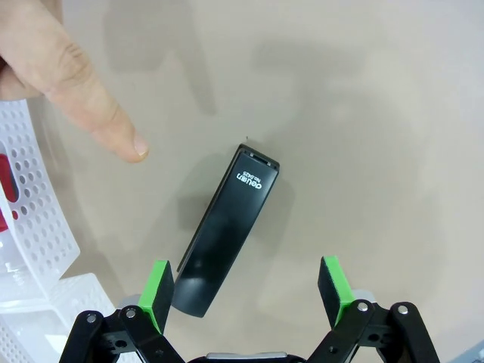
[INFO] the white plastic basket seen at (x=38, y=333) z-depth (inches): 11
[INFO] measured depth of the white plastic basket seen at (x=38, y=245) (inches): 7
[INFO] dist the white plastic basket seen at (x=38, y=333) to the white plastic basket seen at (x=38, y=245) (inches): 9
